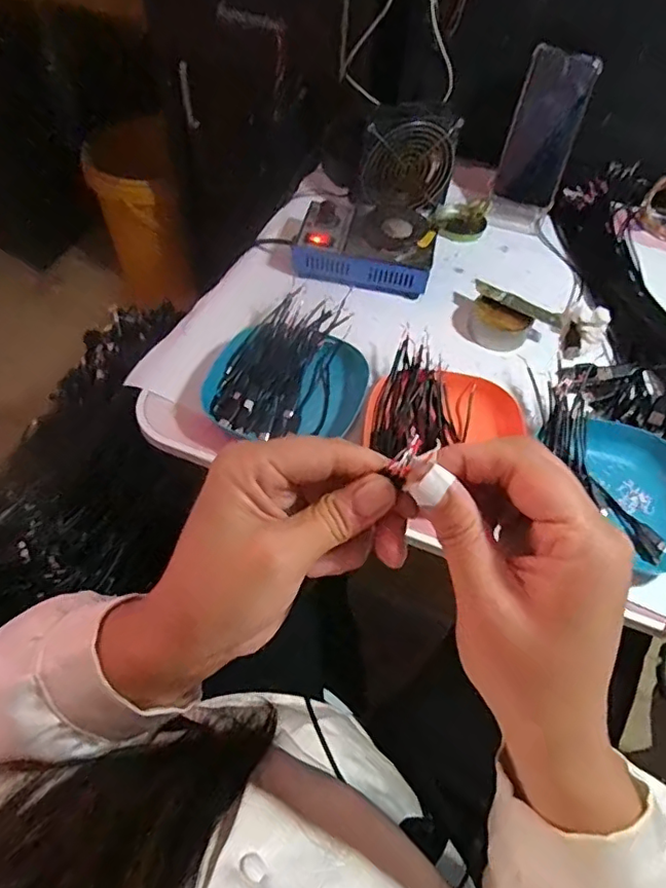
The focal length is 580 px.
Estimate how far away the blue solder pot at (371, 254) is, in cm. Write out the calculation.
Edges: (297, 234), (432, 260)
Physical size across the view ~ 15.3 cm
Apparent size = sqrt((432 - 297)**2 + (260 - 234)**2) = 137 px
Depth = focal length * physical size / apparent size = 580 * 15.3 / 137 = 64.8 cm
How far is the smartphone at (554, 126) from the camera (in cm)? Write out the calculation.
Edges: (568, 52), (519, 204)
Physical size across the view ~ 19.4 cm
Apparent size = sqrt((568 - 519)**2 + (204 - 52)**2) = 160 px
Depth = focal length * physical size / apparent size = 580 * 19.4 / 160 = 70.3 cm
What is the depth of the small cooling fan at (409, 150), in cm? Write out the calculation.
Edges: (412, 103), (412, 211)
Physical size across the view ~ 12.7 cm
Apparent size = 211 - 103 = 108 px
Depth = focal length * physical size / apparent size = 580 * 12.7 / 108 = 68.2 cm
